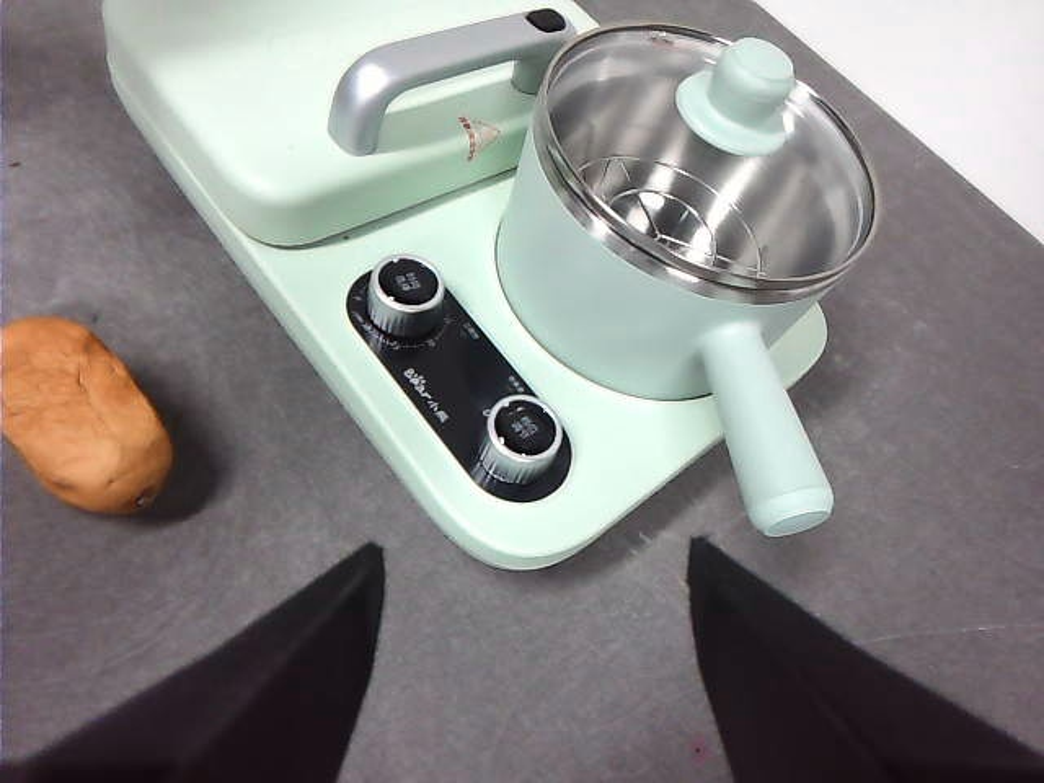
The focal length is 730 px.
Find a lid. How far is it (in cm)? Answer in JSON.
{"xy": [690, 204], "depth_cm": 37.9}
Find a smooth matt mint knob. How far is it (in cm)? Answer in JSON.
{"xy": [734, 101], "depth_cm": 29.0}
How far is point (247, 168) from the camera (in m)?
0.321
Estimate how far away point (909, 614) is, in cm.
39.6
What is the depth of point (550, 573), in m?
0.355
